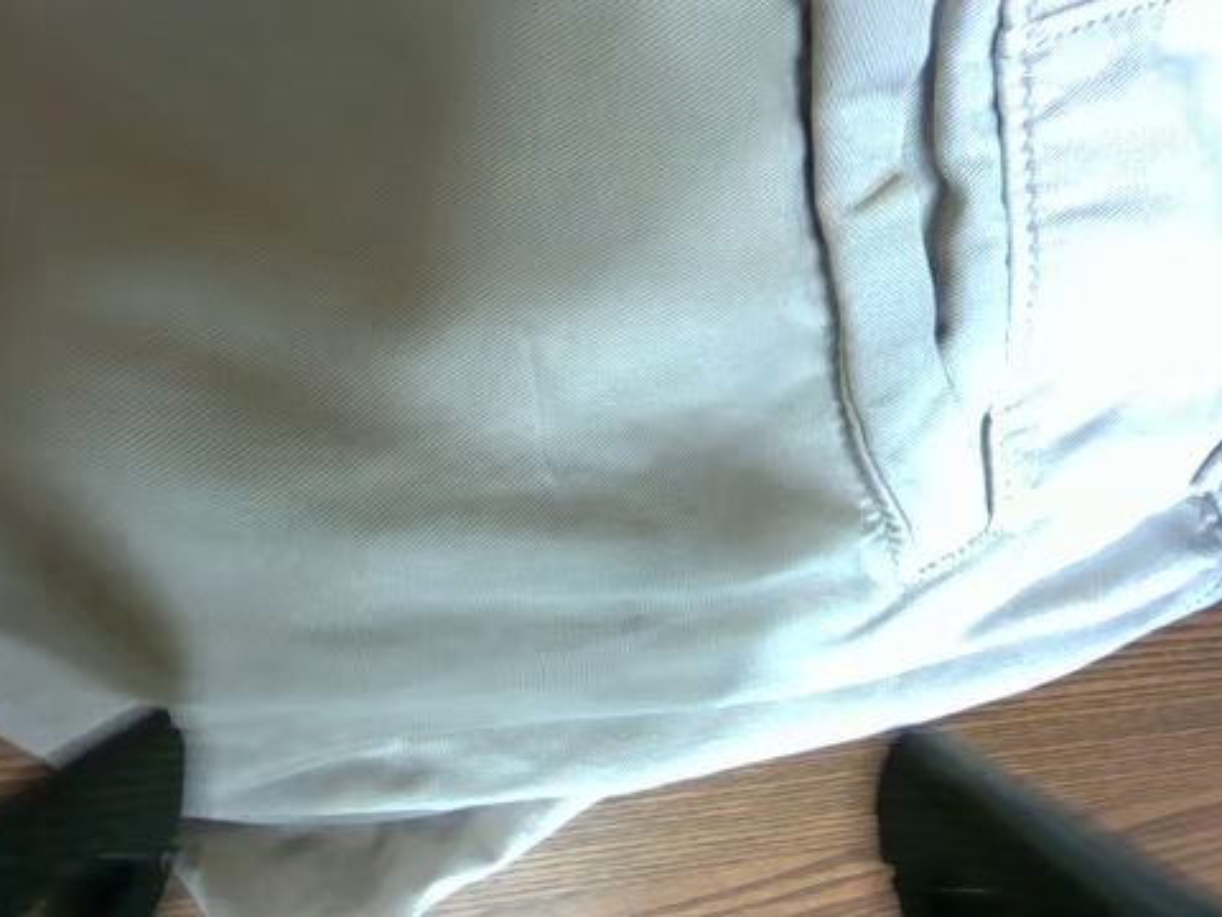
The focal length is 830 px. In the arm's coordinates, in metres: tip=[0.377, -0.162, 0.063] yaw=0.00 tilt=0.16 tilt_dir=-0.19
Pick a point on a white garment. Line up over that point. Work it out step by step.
White garment: pixel (418, 385)
Spot straight below the gripper: (476, 472)
Error right in the picture ≈ -0.010 m
Error up in the picture ≈ 0.018 m
Picture right, in the arm's axes = (cos(yaw), sin(yaw)) = (cos(0.00), sin(0.00)) = (1.000, 0.000)
Picture up, in the arm's axes = (-sin(yaw), cos(yaw)) = (0.000, 1.000)
Move = error right × picture right + error up × picture up = -0.010 × (1.000, 0.000) + 0.018 × (0.000, 1.000) = (-0.010, 0.018) m
Goal = tip + move = (0.377, -0.162) + (-0.010, 0.018) = (0.367, -0.144) m
Distance to move = √((-0.010)² + 0.018²) = 0.021 m
Lined up already (within 0.02 m)? 0.021 ≥ 0.02, so no
